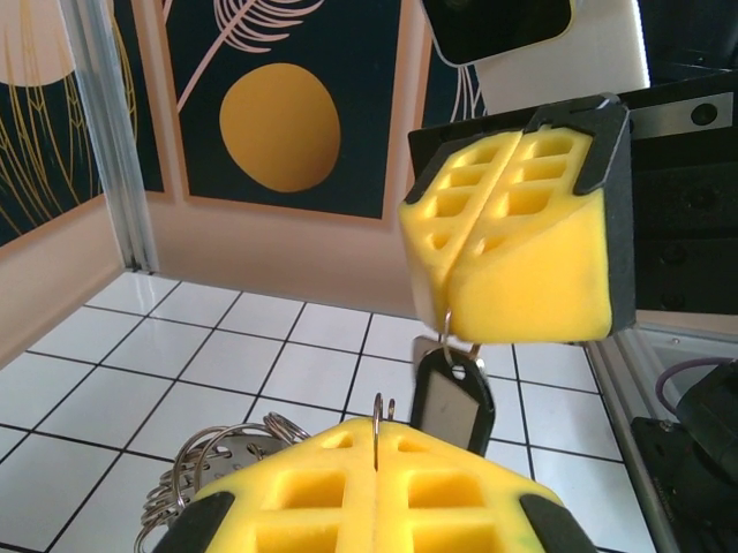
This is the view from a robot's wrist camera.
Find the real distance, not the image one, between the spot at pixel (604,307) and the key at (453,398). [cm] My estimate is 3.9 centimeters.
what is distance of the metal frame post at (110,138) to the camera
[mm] 666 millimeters, roughly.
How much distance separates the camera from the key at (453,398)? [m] Around 0.102 meters.
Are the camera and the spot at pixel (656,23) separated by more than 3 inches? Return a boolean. True
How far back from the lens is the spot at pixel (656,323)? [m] Somewhere near 0.685 meters.
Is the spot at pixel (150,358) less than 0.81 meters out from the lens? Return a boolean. True
